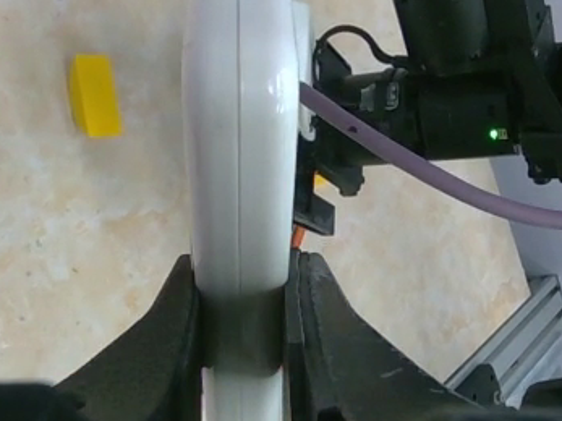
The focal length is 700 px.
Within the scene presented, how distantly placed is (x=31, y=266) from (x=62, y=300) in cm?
2.9

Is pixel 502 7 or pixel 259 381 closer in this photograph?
pixel 259 381

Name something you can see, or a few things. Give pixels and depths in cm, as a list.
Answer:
- slim white rectangular remote control (238, 162): 10.4 cm

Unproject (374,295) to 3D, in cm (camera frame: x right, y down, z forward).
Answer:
(8.4, 7.6, 63.6)

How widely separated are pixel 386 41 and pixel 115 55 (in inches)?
13.11

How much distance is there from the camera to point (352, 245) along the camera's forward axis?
2.048 feet

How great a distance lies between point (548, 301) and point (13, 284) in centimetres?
67.1

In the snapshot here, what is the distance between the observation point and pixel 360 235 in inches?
24.96

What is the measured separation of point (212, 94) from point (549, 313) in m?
0.850

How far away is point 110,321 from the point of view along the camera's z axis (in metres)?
0.441

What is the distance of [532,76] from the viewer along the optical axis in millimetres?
343

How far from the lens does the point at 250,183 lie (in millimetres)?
107

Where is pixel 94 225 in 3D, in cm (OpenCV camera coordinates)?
(-11.9, 1.0, 44.3)

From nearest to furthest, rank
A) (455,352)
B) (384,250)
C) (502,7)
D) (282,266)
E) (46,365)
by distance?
(282,266), (502,7), (46,365), (384,250), (455,352)

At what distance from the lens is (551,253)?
0.887 meters

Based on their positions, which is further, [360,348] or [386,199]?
[386,199]

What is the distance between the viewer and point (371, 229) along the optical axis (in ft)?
2.118

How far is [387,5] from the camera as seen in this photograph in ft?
2.385
